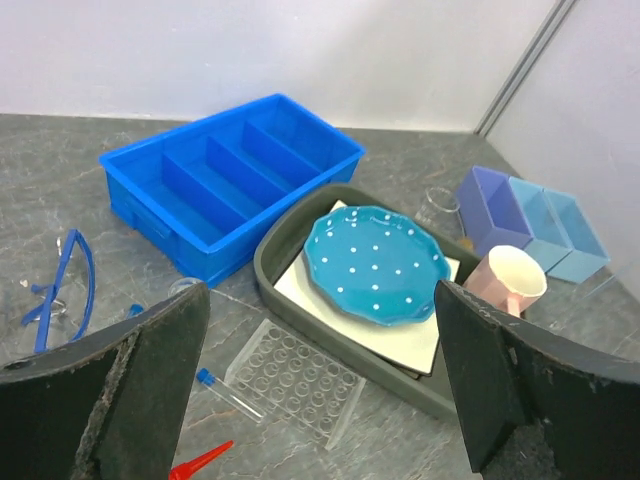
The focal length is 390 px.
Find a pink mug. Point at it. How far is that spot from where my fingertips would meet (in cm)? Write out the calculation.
Where the fingertips would meet: pixel (321, 290), depth ≈ 14.9 cm
Pink mug: pixel (507, 287), depth ≈ 47.8 cm
Ahead = object depth - fingertip depth = 47.8 - 14.9 = 32.9 cm
Right of the fingertips ≈ 22.5 cm
Down from the fingertips ≈ 3.8 cm
Distance = sqrt(ahead^2 + right^2 + down^2) = sqrt(32.9^2 + 22.5^2 + 3.8^2) = 40.0 cm
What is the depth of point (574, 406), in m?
0.065
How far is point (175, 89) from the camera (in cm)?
67.0
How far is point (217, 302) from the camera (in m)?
0.482
